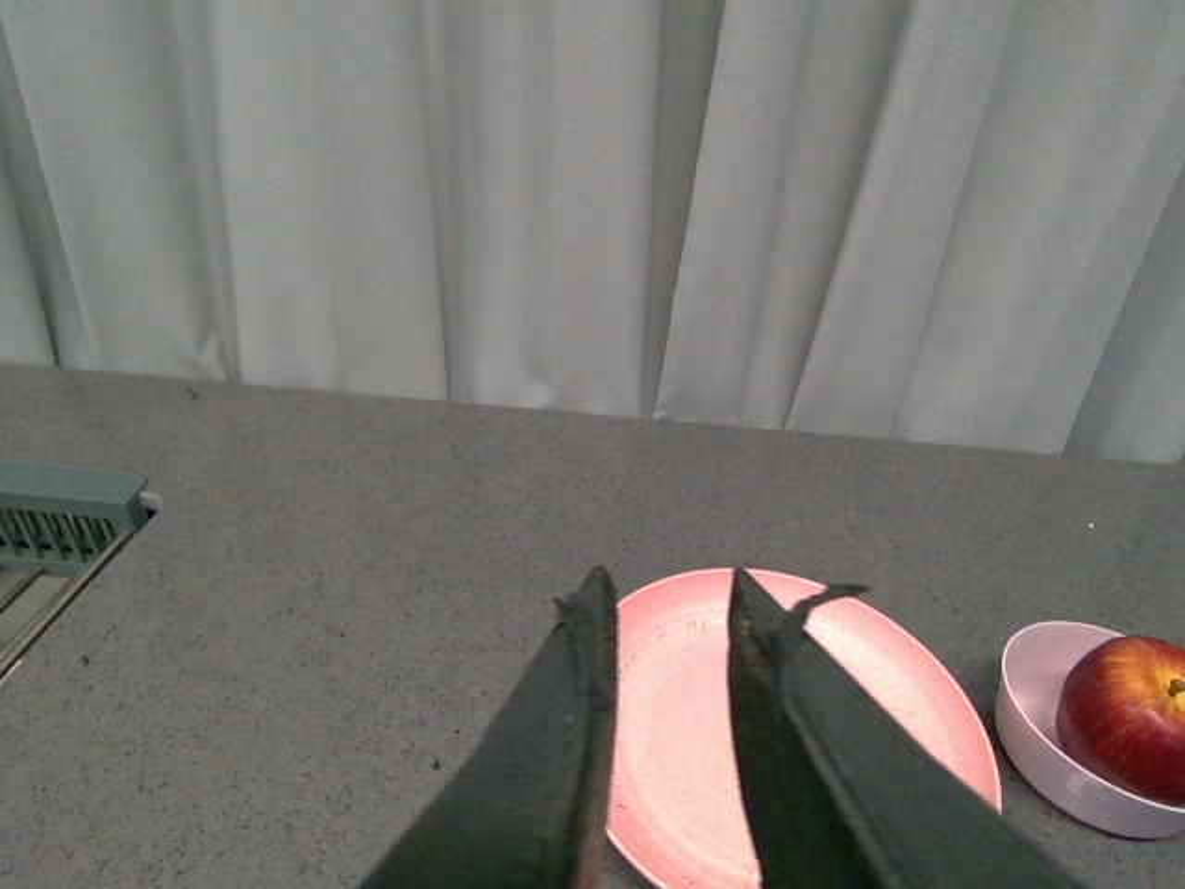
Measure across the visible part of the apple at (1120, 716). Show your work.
True span: about 7.5 cm
Edge pixels: (1120, 638), (1120, 786)
Apparent span = 786 - 638 = 148 px
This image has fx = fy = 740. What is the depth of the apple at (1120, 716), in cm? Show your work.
Distance = focal length * true span / apparent span = 740 * 7.5 / 148 = 37.5 cm
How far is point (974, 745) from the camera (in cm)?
38.8
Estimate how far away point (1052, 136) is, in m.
0.552
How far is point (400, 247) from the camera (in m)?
0.640
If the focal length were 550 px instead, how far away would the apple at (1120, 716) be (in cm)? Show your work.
Distance = focal length * true span / apparent span = 550 * 7.5 / 148 = 27.9 cm
